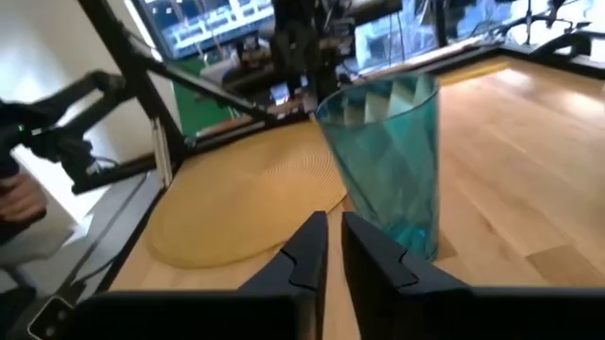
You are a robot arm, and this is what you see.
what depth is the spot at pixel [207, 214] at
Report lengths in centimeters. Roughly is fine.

I'd estimate 46 centimeters.

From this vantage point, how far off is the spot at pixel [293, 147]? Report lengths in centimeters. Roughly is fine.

Estimated at 56 centimeters.

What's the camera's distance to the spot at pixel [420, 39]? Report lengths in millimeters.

Roughly 3044 millimeters.

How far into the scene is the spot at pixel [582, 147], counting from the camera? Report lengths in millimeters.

The spot at pixel [582, 147] sits about 334 millimeters away.

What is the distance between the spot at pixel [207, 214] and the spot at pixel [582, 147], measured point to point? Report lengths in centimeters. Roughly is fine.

They're about 48 centimeters apart.

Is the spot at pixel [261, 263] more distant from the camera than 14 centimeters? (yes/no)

Yes.

